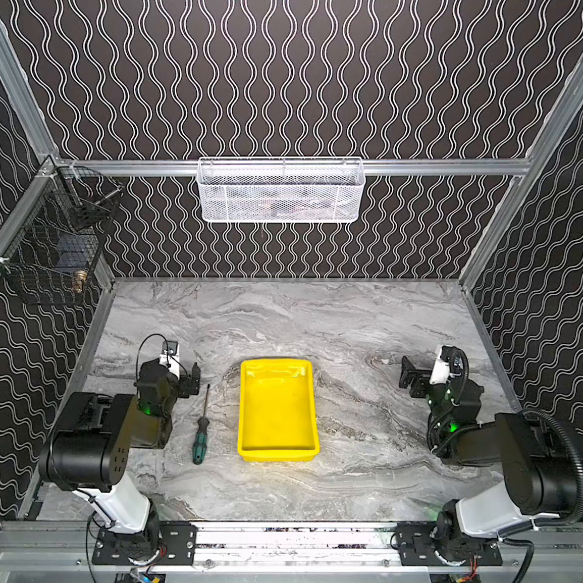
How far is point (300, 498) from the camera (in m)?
0.819
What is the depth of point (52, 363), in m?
0.967
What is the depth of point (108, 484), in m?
0.475
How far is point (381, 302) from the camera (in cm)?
117.8
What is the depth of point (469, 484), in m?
0.839
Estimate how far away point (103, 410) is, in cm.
55.6
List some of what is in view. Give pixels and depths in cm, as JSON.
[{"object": "black wire mesh basket", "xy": [58, 247], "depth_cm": 92.5}, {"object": "white wire mesh basket", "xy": [283, 193], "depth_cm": 62.0}, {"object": "yellow plastic bin", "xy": [278, 416], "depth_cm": 92.7}, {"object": "aluminium back crossbar", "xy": [65, 168], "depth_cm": 93.0}]
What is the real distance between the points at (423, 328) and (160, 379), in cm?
76.7
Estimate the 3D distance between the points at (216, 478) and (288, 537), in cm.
19.6
